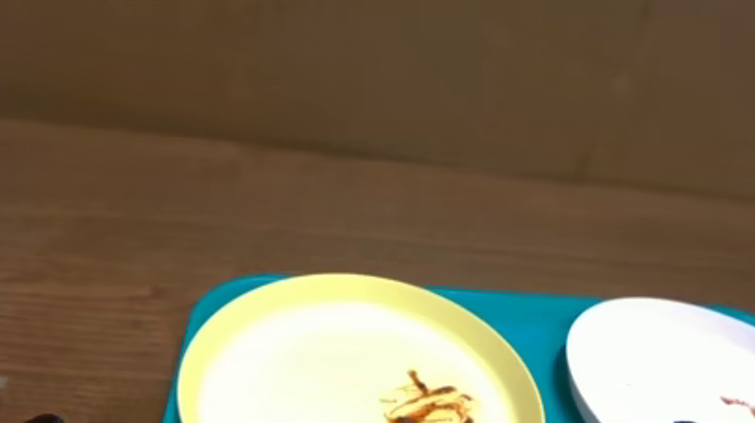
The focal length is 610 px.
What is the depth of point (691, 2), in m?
0.555
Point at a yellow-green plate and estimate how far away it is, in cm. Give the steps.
Pixel: (358, 405)
Edges: (179, 414), (542, 414)
Span in the image = 542 − 179 = 363 px
True span ≈ 18.1 cm
Distance from the camera = focal length × true span ÷ span in the image = 610 × 18.1 ÷ 363 = 30.4 cm
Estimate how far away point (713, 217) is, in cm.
61.8
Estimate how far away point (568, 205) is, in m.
0.594
